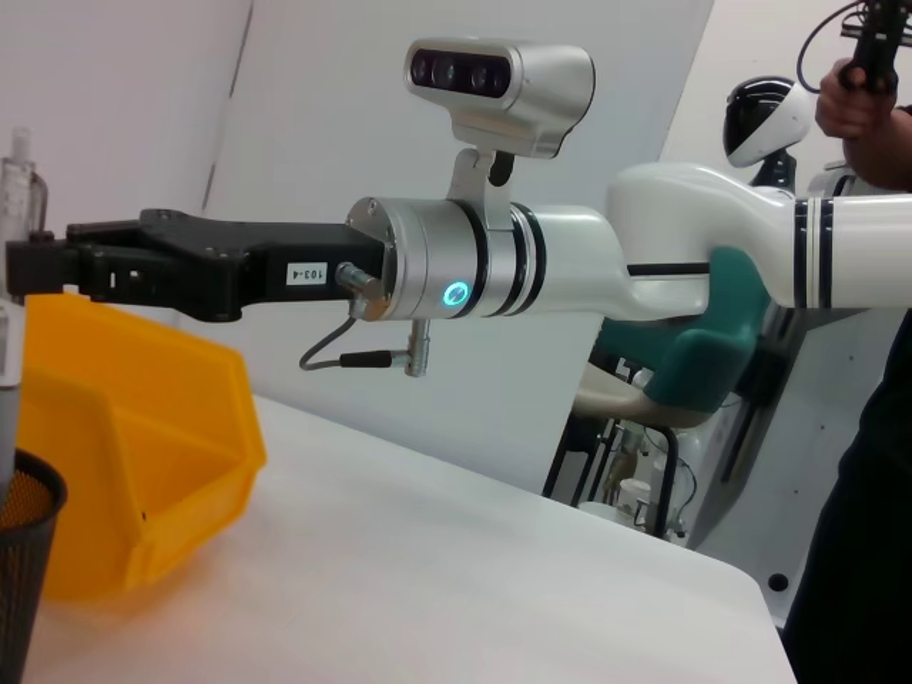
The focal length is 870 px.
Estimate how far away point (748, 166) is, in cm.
208.3
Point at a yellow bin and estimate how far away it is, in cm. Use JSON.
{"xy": [144, 429], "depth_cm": 54.0}
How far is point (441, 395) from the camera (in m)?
0.842
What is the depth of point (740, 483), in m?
2.038
